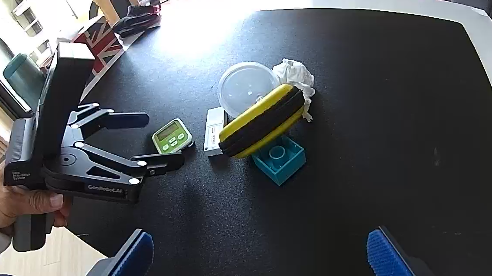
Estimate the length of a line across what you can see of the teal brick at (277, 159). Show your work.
Real size ≈ 3.6 cm
Opposite edges: (264, 172), (296, 142)
Size in pixels = √((296 - 264)² + (172 - 142)²) = 44 px
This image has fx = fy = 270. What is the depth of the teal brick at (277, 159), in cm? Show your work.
Depth = focal length · real size / size in pixels = 270 · 3.6 / 44 = 22.1 cm
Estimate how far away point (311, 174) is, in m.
0.22
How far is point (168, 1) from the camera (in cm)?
139.8
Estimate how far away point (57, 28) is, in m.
2.11
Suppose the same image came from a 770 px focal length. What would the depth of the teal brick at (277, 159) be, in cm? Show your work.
Depth = focal length · real size / size in pixels = 770 · 3.6 / 44 = 63.0 cm
